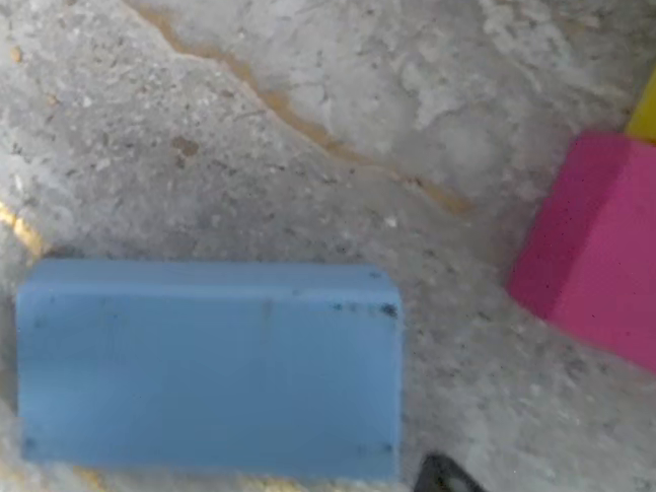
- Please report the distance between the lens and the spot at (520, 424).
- about 140 mm
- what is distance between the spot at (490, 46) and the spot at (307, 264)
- about 46 mm
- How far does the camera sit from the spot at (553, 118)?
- about 127 mm
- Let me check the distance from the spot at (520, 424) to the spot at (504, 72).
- about 57 mm
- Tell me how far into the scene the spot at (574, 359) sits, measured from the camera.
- about 138 mm
